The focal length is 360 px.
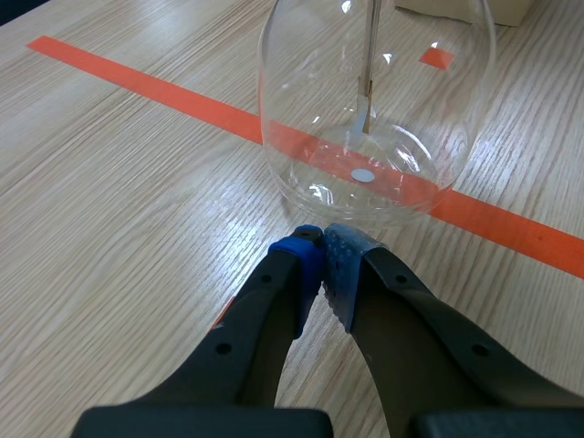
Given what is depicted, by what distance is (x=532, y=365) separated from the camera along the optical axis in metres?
0.129

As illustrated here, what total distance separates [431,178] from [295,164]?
2.83 inches

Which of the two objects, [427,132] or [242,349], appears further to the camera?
[427,132]

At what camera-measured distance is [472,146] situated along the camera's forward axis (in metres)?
0.192

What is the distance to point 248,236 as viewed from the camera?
17.6 cm

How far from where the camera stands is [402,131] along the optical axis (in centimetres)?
20.4

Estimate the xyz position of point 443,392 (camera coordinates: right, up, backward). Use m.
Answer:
(0.035, -0.039, -0.084)

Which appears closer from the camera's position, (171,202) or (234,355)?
(234,355)

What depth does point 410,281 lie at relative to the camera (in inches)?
4.26

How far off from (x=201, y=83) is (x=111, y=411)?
24.1 centimetres

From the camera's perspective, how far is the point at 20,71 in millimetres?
291

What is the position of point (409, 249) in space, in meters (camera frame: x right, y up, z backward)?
(0.052, -0.010, -0.162)

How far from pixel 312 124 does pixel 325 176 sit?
0.043m

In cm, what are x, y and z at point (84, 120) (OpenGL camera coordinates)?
(-14.4, 7.3, -24.4)

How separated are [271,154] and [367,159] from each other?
5.4cm

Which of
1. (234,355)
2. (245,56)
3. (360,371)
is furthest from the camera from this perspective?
(245,56)

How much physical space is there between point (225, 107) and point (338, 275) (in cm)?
15.1

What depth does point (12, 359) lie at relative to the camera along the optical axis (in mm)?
154

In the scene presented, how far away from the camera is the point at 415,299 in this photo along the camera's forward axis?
0.099 meters

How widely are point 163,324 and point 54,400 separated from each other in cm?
5.0

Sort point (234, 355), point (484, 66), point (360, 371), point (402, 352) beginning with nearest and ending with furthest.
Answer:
point (234, 355) < point (402, 352) < point (360, 371) < point (484, 66)

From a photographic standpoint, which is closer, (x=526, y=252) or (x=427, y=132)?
(x=526, y=252)

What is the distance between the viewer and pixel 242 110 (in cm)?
23.1
